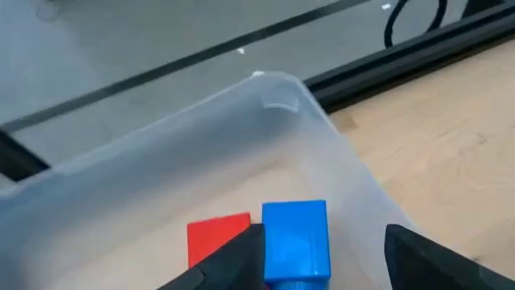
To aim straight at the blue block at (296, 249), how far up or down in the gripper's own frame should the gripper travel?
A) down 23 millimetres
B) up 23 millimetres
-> A
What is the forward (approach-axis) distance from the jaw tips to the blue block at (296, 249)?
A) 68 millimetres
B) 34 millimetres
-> B
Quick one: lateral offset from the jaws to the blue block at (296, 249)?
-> left 9 millimetres
